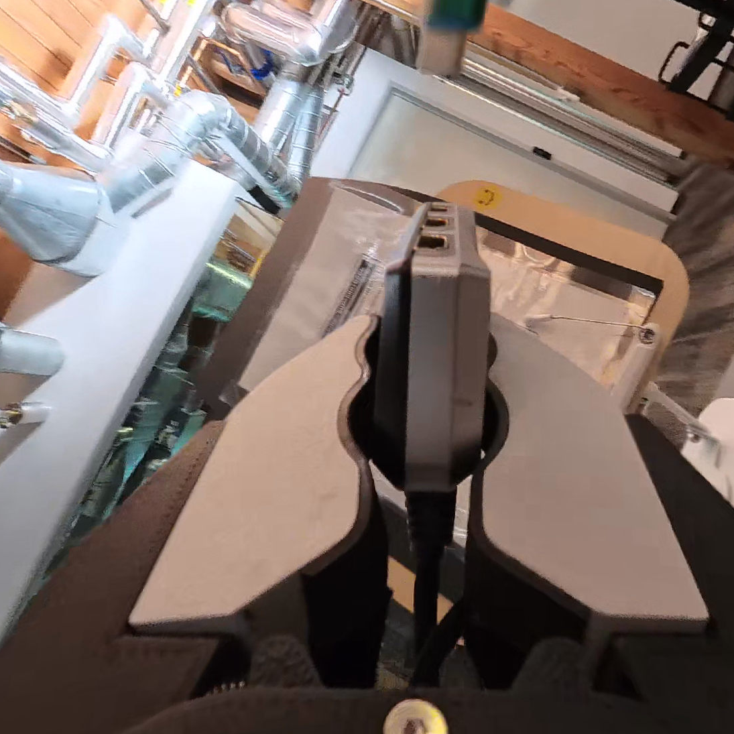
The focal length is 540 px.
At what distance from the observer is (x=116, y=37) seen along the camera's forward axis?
8.606ft

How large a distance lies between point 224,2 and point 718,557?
4.022 meters

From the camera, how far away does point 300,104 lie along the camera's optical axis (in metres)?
3.555

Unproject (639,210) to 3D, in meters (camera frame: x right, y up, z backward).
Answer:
(2.108, 1.197, -3.907)

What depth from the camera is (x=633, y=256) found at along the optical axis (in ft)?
1.285

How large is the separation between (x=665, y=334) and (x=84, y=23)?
3.519 metres

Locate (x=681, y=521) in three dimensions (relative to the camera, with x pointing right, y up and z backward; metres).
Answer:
(0.045, -0.022, -0.071)

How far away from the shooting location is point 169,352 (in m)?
3.762

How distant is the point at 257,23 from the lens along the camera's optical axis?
3.134 meters

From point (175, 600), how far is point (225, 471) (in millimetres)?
22

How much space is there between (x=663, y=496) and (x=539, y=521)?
0.020m

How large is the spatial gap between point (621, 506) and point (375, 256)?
428 mm

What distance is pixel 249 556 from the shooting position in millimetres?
72

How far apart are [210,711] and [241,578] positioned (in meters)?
0.018

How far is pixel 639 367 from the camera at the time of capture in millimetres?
359

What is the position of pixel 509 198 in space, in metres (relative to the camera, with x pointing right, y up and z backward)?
(0.124, 0.143, -0.448)

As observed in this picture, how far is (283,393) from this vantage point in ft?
0.335

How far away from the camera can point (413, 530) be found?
0.107 meters
